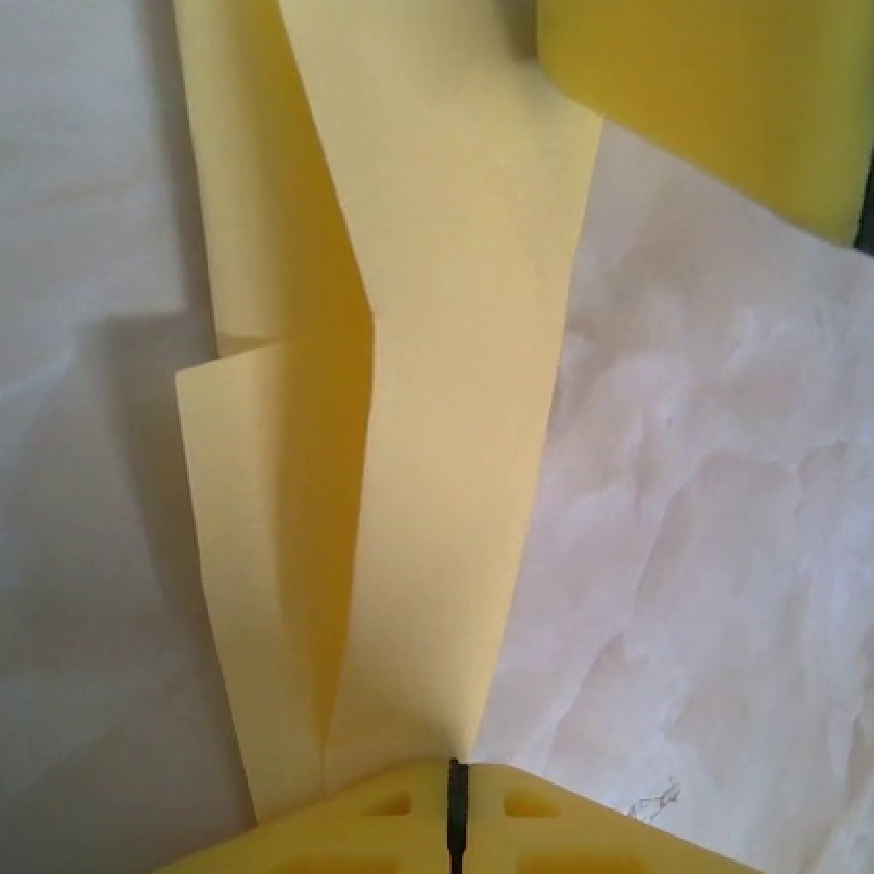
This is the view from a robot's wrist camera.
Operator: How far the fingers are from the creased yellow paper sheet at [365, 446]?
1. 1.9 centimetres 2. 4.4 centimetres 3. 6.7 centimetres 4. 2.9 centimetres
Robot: 2.
